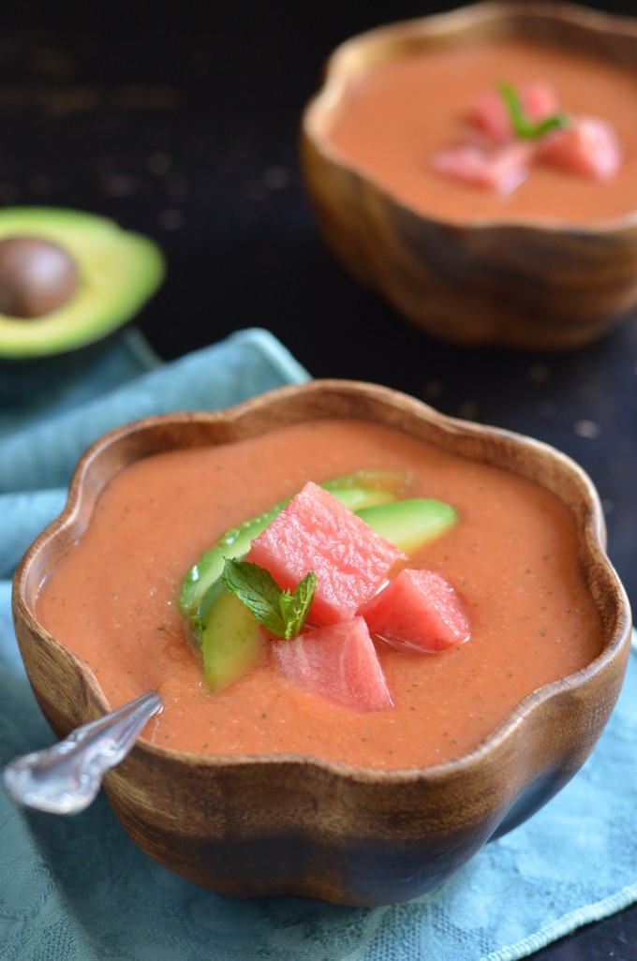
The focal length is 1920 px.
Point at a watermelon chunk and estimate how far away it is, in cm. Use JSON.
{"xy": [324, 554], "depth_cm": 47.7}
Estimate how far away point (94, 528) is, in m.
0.507
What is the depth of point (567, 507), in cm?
51.3
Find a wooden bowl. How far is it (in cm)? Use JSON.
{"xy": [306, 793], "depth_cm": 43.4}
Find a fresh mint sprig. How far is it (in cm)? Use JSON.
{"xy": [269, 597], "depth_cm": 46.6}
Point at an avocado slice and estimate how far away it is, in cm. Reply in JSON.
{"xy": [250, 529], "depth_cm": 50.2}
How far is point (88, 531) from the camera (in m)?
0.507
